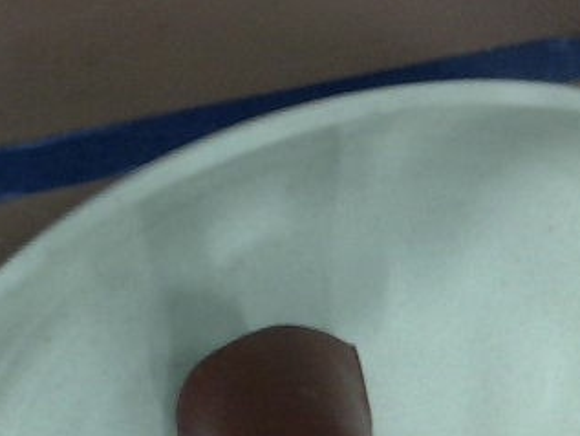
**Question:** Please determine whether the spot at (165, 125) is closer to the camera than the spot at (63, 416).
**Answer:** Yes.

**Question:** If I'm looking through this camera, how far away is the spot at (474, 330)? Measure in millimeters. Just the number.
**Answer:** 184

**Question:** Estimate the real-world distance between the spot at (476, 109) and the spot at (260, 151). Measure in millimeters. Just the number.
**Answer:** 34

